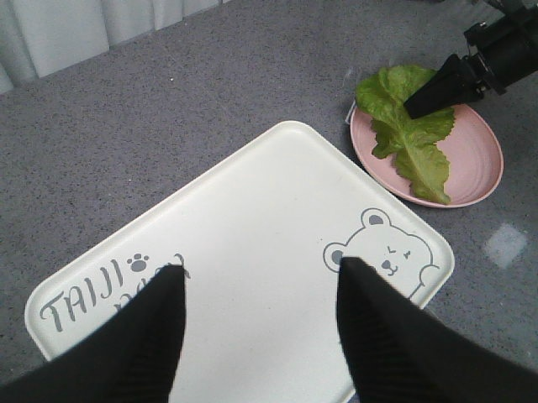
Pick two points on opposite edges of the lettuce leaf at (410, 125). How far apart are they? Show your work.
True size ≈ 17.1 cm
Edges: (393, 67), (434, 201)
Apparent size = √((434 − 393)² + (201 − 67)²) = 140 px
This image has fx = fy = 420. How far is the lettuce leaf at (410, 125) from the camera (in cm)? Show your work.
Distance = focal length × true size / apparent size = 420 × 17.1 / 140 = 51.3 cm
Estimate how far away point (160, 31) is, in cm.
63.6
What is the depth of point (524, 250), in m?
0.492
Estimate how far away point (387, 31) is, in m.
0.696
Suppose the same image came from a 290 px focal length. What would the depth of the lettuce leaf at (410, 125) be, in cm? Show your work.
Distance = focal length × true size / apparent size = 290 × 17.1 / 140 = 35.4 cm
